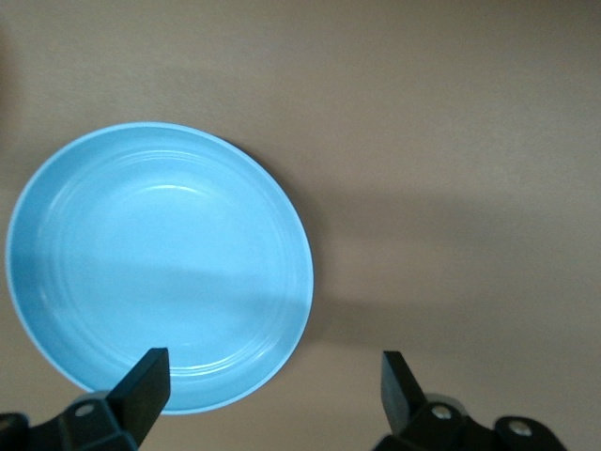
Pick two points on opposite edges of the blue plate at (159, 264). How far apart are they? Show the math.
Actual size: about 19.9 cm
Edge pixels: (10, 220), (309, 310)
Apparent size = sqrt((309 - 10)^2 + (310 - 220)^2) = 312 px
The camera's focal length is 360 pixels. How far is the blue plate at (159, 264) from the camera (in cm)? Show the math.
Depth = focal length * actual size / apparent size = 360 * 19.9 / 312 = 23.0 cm
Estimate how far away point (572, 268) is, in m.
0.26
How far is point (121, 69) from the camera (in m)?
0.23
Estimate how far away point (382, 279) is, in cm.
26.0
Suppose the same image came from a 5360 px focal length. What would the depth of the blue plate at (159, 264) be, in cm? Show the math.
Depth = focal length * actual size / apparent size = 5360 * 19.9 / 312 = 341.9 cm
